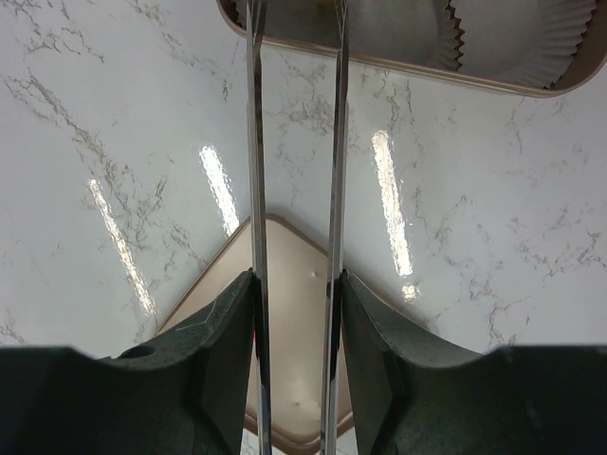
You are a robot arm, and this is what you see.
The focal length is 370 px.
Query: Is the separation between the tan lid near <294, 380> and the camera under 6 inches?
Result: no
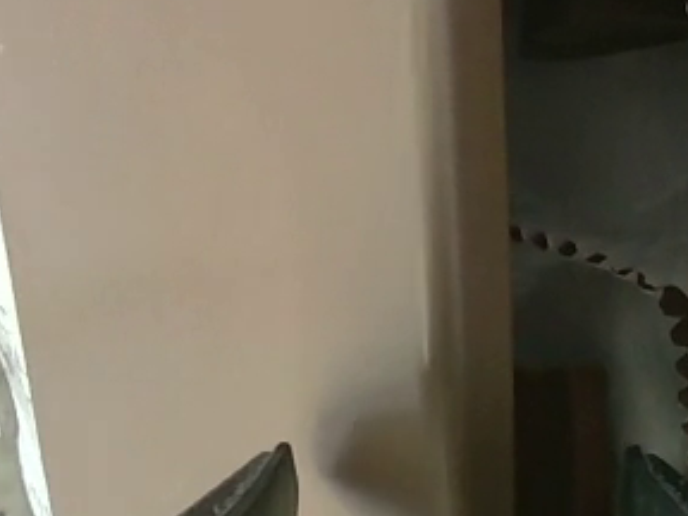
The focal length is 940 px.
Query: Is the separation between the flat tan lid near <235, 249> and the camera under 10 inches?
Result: yes
